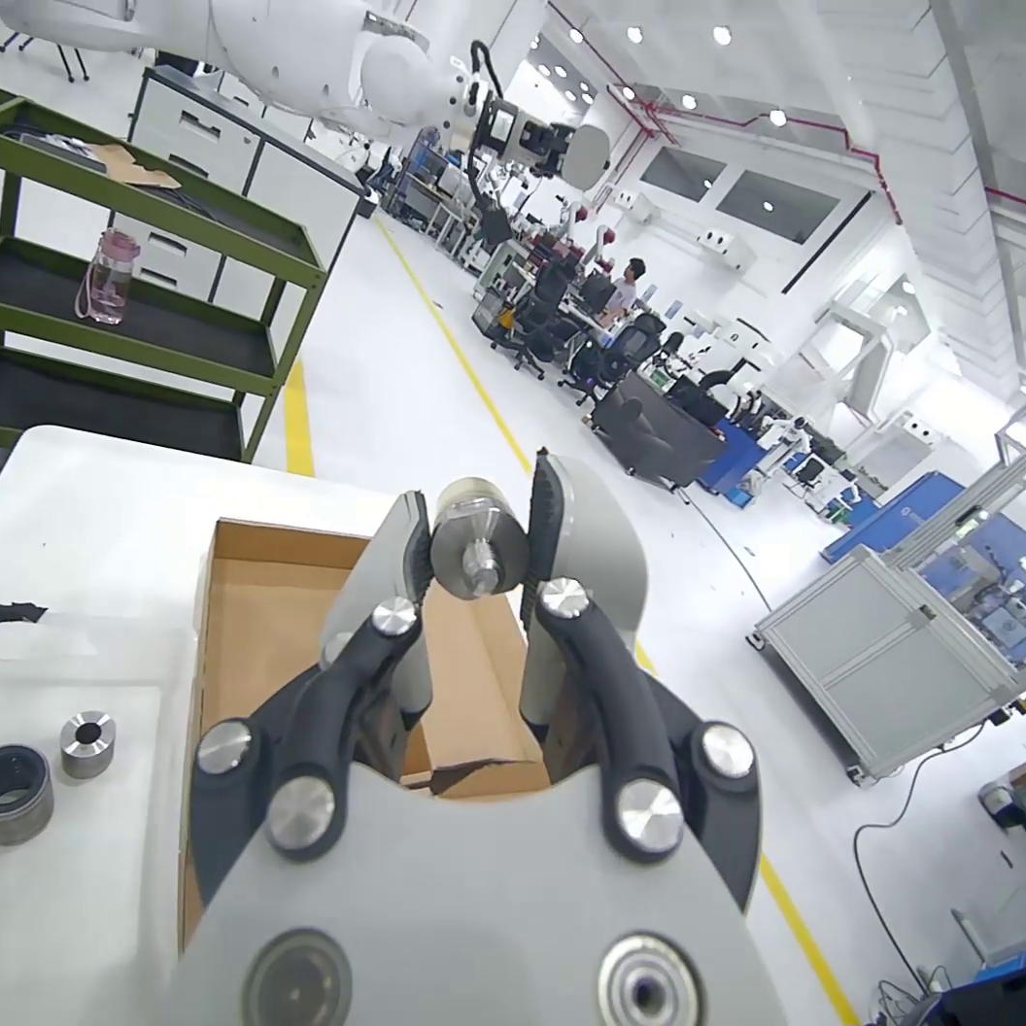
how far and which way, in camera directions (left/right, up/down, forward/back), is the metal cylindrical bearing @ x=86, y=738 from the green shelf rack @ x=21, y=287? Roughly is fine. right by 73 cm, down by 65 cm and back by 60 cm
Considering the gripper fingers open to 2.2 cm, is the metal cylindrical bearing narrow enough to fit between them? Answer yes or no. no
